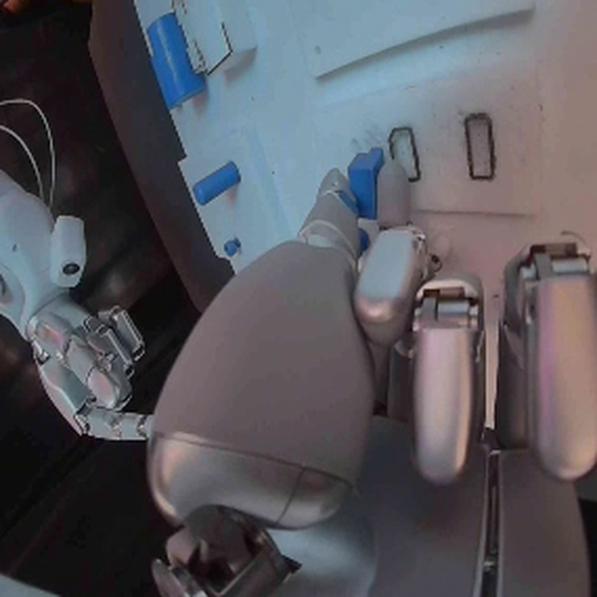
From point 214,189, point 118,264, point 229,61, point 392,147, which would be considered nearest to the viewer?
point 392,147

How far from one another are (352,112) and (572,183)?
0.360 feet

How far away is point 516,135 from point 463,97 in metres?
0.025

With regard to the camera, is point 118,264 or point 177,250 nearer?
point 177,250

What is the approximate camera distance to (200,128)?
24.3 centimetres

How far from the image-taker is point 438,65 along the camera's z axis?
3.71 inches

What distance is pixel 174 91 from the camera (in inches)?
7.68

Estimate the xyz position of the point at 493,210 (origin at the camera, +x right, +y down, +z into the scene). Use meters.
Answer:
(0.088, -0.030, 0.107)

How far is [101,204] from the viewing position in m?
0.819

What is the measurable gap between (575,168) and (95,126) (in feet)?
3.469

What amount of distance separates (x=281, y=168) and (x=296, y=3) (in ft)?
0.312

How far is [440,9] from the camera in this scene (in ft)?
0.249

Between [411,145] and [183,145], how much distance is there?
254 millimetres

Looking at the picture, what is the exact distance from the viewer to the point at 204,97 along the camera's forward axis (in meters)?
0.218

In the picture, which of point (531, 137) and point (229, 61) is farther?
point (229, 61)

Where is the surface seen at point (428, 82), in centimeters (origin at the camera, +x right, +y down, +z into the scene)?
(5.4, -7.3, 9.8)

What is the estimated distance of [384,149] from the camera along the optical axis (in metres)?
0.130

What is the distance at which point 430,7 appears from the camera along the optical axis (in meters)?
0.078

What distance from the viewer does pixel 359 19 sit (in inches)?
3.94

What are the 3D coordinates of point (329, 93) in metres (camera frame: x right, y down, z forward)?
(0.015, -0.089, 0.139)

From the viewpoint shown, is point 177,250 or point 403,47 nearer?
point 403,47

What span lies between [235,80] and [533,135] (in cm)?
19.0

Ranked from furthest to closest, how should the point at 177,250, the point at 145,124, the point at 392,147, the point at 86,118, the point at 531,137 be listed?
the point at 86,118 → the point at 177,250 → the point at 145,124 → the point at 392,147 → the point at 531,137
